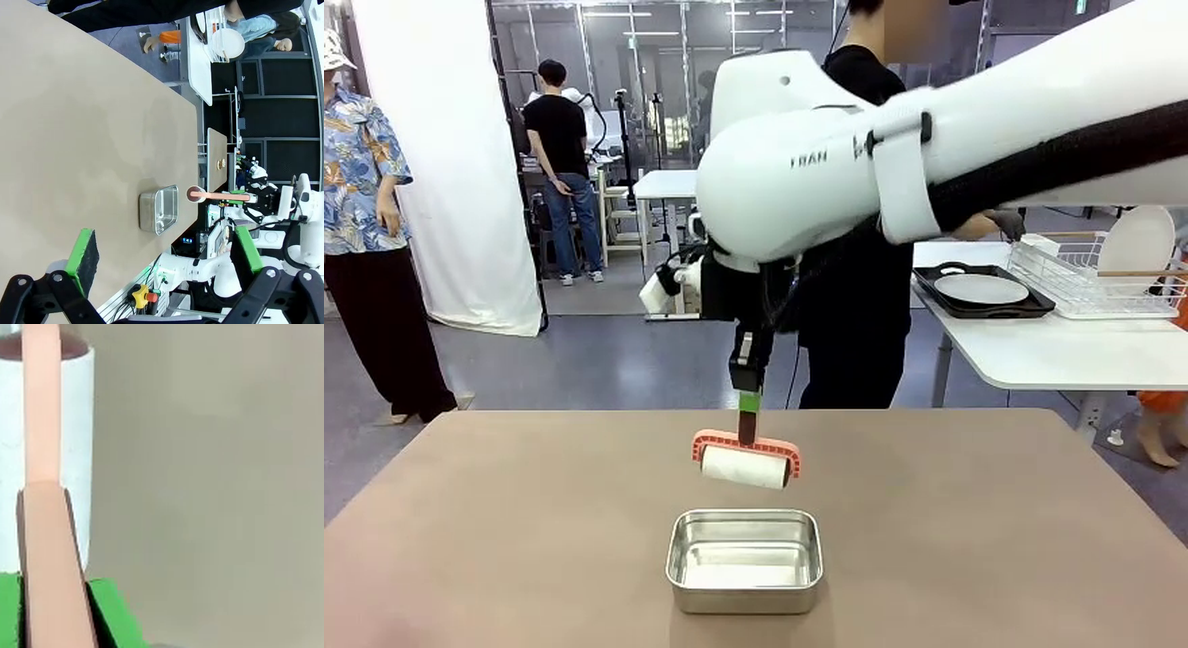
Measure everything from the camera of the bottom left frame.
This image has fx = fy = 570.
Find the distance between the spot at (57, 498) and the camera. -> 6.9 inches
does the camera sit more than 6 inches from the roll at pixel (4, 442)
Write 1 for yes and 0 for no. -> 1
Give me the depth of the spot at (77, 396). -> 8.1 inches
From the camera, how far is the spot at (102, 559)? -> 16.6 inches
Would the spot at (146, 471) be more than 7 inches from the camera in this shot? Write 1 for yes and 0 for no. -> 1
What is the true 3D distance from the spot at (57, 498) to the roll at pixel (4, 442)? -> 1.4 inches
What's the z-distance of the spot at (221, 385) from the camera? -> 15.7 inches
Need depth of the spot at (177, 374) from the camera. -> 15.2 inches
